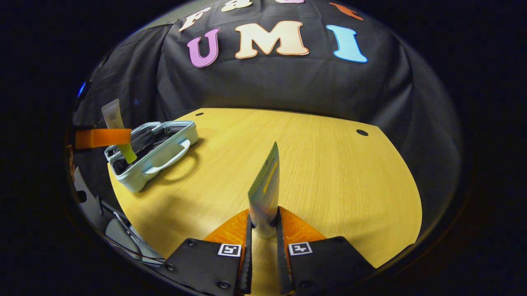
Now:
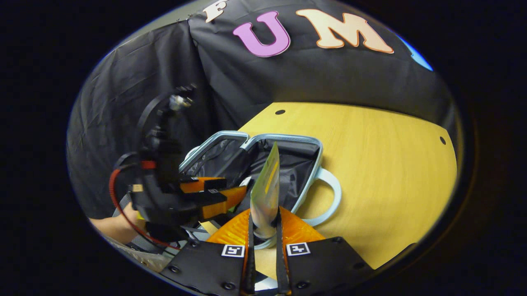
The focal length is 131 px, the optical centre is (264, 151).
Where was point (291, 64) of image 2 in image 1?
[214, 74]
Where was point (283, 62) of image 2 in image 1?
[210, 72]
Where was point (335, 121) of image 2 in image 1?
[231, 119]
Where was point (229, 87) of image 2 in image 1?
[171, 91]
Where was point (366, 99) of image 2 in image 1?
[272, 102]
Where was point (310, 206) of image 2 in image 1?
[171, 170]
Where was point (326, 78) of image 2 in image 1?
[238, 85]
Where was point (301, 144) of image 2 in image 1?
[183, 128]
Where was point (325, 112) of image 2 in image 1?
[230, 113]
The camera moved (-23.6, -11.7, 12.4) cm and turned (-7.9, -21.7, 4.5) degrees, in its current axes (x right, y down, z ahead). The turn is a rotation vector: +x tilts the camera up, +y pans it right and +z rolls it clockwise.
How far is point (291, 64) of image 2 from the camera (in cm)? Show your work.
Match in image 1: (214, 74)
Lens distortion: too large to triangulate
Estimated depth ~ 48.9 cm
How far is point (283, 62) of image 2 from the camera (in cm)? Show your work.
Match in image 1: (210, 72)
Lens distortion: too large to triangulate
Estimated depth ~ 49.8 cm
